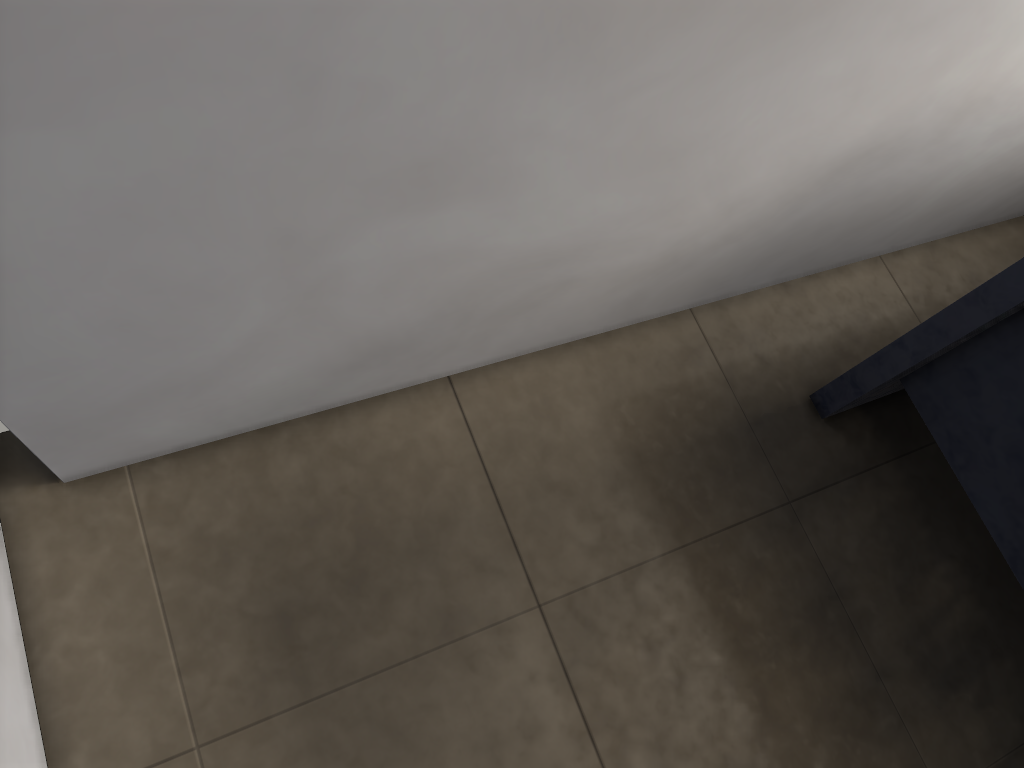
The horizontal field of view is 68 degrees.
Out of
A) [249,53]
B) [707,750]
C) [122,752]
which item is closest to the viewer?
[249,53]

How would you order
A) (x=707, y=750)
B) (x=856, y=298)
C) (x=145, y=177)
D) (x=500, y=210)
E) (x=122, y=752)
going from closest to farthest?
1. (x=145, y=177)
2. (x=500, y=210)
3. (x=122, y=752)
4. (x=707, y=750)
5. (x=856, y=298)

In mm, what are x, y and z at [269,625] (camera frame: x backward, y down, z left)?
(-1278, 405, 406)

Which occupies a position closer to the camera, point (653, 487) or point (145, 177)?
point (145, 177)

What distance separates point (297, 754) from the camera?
47.80 inches

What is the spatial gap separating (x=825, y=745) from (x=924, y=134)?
1.127 m

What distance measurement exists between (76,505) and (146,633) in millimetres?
249

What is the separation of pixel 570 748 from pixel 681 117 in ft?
3.393

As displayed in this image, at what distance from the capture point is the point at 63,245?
75.7 centimetres

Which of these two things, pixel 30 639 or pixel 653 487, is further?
pixel 653 487

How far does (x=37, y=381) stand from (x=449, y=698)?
2.640 feet

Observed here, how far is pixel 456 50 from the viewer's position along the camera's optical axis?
72.1 cm

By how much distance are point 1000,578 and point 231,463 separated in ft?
5.320

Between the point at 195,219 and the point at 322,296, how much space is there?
265 millimetres

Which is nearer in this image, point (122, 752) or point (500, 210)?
point (500, 210)

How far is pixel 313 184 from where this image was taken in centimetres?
82.0

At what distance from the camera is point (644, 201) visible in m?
1.162

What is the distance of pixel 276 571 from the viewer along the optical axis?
4.312 feet

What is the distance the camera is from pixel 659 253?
1.375 meters

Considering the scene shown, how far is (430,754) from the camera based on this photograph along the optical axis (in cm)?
126.0

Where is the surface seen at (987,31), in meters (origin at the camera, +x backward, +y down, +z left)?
(-1.089, -0.503, -0.679)

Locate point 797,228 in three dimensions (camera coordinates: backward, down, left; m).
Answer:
(-1.536, -0.313, -0.575)

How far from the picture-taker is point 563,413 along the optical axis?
1.567 m
